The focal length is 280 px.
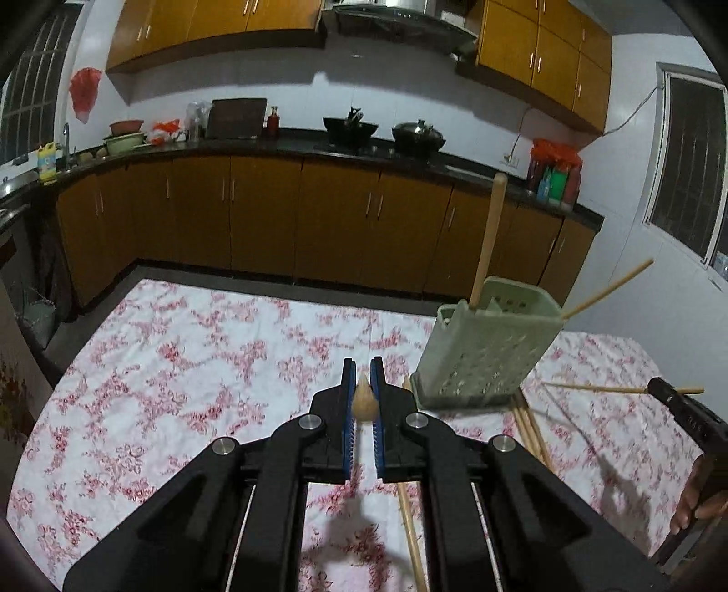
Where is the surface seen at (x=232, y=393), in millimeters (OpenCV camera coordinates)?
(-140, 105, 264)

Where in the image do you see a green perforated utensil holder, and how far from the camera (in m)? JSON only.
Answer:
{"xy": [487, 351], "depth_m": 0.249}

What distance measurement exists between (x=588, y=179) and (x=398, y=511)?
7.771 ft

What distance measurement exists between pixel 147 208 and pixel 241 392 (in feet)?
5.47

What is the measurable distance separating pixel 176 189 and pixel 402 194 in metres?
1.25

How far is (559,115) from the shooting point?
4.536 ft

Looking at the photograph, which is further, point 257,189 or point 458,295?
point 458,295

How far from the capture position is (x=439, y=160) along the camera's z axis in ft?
5.74

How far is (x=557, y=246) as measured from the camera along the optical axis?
4.891ft

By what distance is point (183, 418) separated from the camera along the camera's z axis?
22.1 centimetres

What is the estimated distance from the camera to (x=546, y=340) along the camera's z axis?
25.1 cm

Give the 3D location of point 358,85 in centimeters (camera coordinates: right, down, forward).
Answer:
(-3.4, -137.3, 146.6)

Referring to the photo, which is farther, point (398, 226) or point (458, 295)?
point (458, 295)

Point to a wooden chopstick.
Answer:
(364,401)

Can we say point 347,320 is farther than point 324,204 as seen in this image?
No

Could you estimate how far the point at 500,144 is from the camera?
65.73 inches

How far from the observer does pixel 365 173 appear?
4.201ft

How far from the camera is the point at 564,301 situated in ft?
5.72

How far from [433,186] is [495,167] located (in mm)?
864
